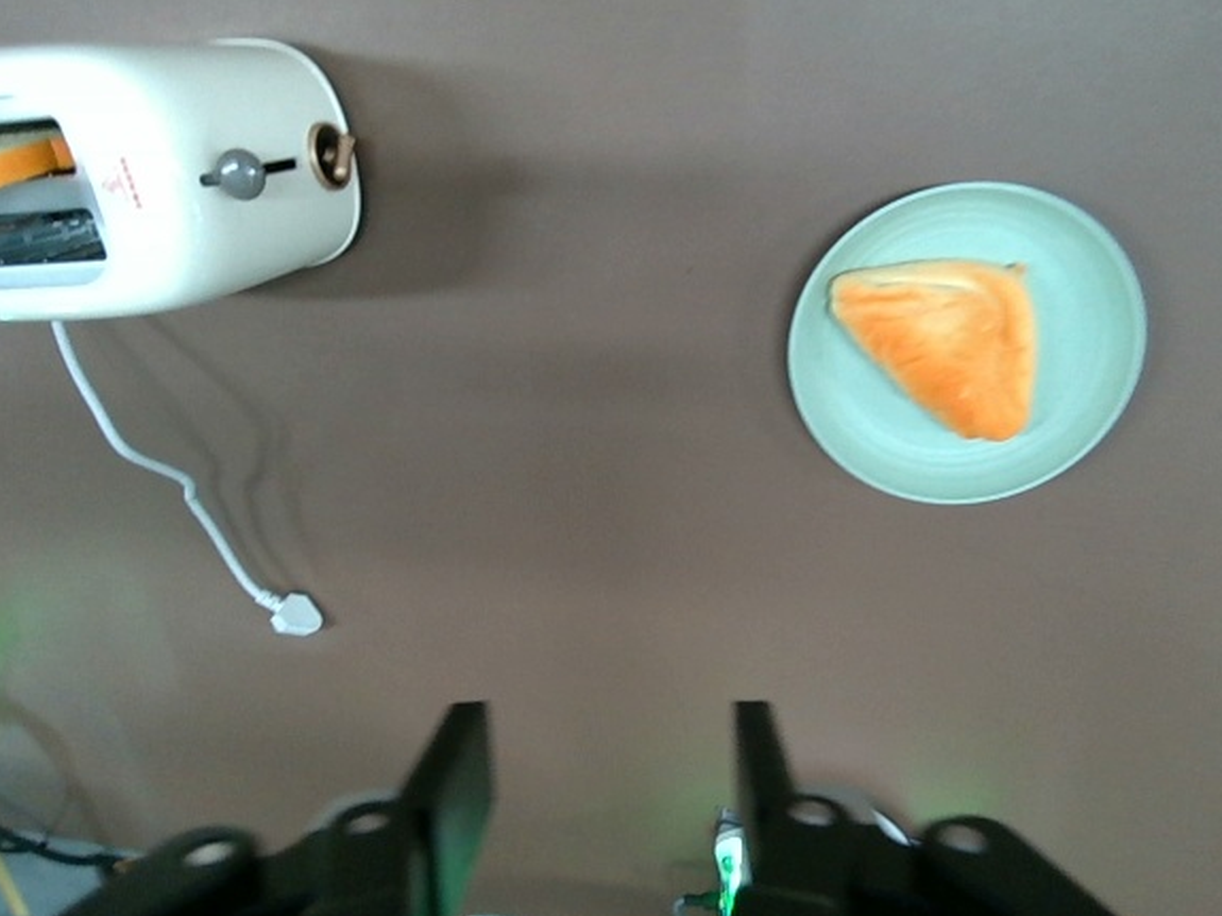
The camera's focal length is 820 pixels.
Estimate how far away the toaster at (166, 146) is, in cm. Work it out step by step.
Real span ≈ 12.7 cm
Endpoints: (163, 48), (172, 309)
Span in pixels = √((172 − 163)² + (309 − 48)²) = 261 px
Depth = focal length × real span / span in pixels = 820 × 12.7 / 261 = 39.9 cm
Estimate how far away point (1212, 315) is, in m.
0.47
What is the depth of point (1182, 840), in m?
0.63
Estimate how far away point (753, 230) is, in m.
0.50
